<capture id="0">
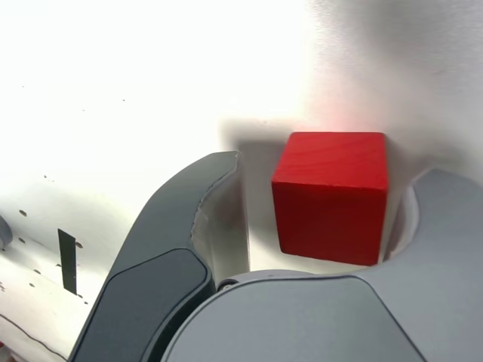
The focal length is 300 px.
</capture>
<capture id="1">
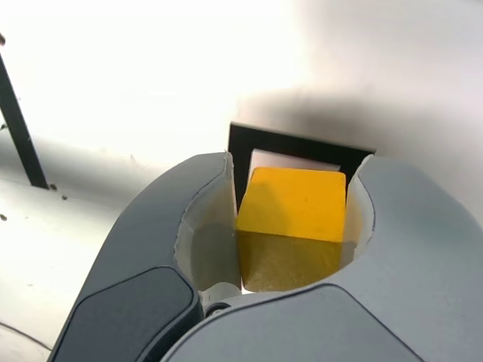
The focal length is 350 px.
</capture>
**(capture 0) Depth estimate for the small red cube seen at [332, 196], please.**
Roughly 10.3 centimetres.

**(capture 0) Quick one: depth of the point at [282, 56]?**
It's about 11.9 centimetres away.

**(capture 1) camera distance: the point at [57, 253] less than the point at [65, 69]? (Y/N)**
N

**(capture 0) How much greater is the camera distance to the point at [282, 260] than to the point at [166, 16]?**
Around 7.0 centimetres deeper.

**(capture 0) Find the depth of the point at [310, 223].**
I'd say 11.2 centimetres.

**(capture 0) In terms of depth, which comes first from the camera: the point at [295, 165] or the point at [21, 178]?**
the point at [295, 165]

